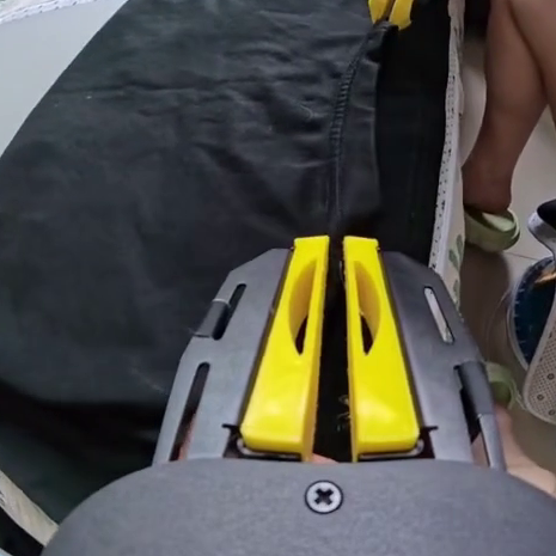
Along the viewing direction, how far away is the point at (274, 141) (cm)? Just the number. 22.4
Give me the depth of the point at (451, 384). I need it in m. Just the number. 0.068
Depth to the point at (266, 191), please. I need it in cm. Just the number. 21.2
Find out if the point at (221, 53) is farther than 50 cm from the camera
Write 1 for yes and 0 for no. 0
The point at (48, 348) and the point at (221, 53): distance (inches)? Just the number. 10.7
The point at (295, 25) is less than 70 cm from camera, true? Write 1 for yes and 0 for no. 1
